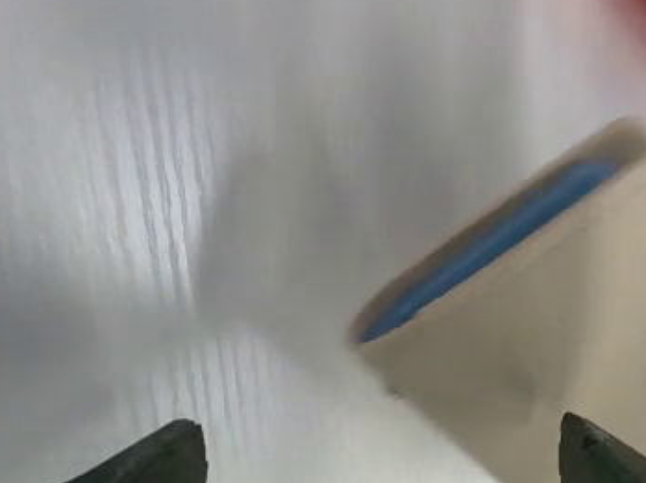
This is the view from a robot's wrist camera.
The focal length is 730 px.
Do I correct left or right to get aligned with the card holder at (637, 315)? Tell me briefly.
Confirmed: right.
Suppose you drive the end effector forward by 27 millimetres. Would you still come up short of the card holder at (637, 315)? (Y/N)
N
